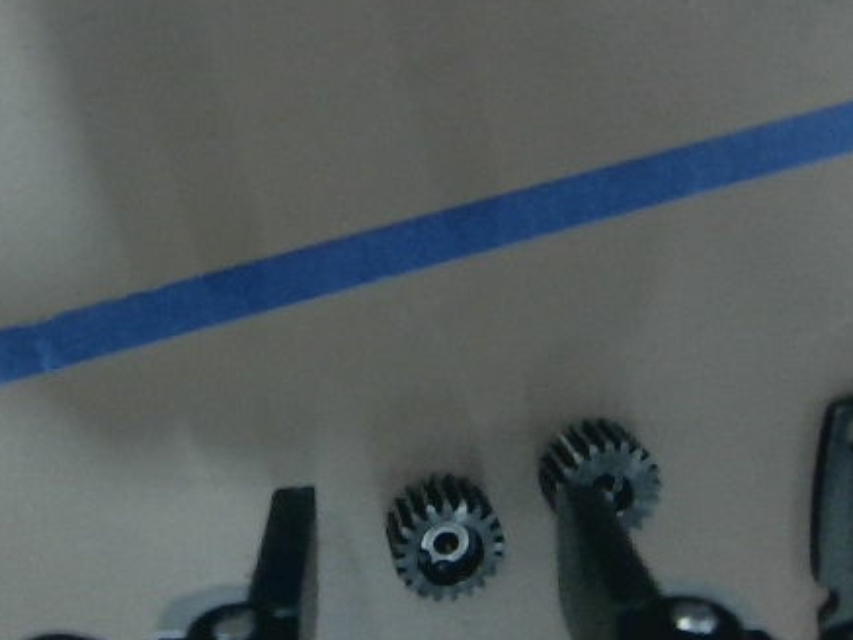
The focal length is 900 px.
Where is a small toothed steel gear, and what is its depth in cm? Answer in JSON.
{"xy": [446, 537], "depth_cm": 17.9}
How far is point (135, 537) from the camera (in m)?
0.173
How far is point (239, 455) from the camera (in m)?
0.172
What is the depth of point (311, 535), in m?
0.141
